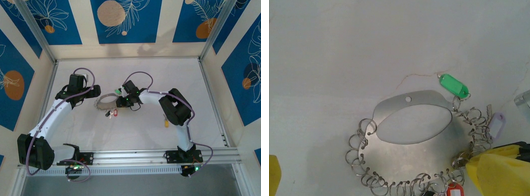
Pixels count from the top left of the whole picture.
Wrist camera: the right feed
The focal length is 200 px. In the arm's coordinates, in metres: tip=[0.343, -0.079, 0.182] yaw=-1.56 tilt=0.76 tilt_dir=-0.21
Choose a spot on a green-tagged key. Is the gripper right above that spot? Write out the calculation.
Green-tagged key: at (453, 85)
Spot straight below the gripper: (352, 155)
Gap right in the image ≈ 0.148 m
Gap up in the image ≈ 0.098 m
Image right, in the arm's axes = (cos(yaw), sin(yaw)) = (cos(-1.56), sin(-1.56)) = (0.011, -1.000)
Image up, in the arm's axes = (-sin(yaw), cos(yaw)) = (1.000, 0.011)
Move = gap right × image right + gap up × image up = 0.148 × (0.011, -1.000) + 0.098 × (1.000, 0.011) = (0.100, -0.147) m
Goal = tip + move = (0.343, -0.079) + (0.100, -0.147) = (0.443, -0.226) m
Distance to move = √(0.100² + (-0.147)²) = 0.178 m
Lined up (within 0.02 m)? 0.178 ≥ 0.02, so no
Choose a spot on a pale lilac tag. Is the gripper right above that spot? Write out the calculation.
Pale lilac tag: at (497, 121)
Spot straight below the gripper: (352, 155)
Gap right in the image ≈ 0.221 m
Gap up in the image ≈ 0.047 m
Image right, in the arm's axes = (cos(yaw), sin(yaw)) = (cos(-1.56), sin(-1.56)) = (0.011, -1.000)
Image up, in the arm's axes = (-sin(yaw), cos(yaw)) = (1.000, 0.011)
Move = gap right × image right + gap up × image up = 0.221 × (0.011, -1.000) + 0.047 × (1.000, 0.011) = (0.049, -0.220) m
Goal = tip + move = (0.343, -0.079) + (0.049, -0.220) = (0.392, -0.299) m
Distance to move = √(0.049² + (-0.220)²) = 0.225 m
Lined up (within 0.02 m)? 0.225 ≥ 0.02, so no
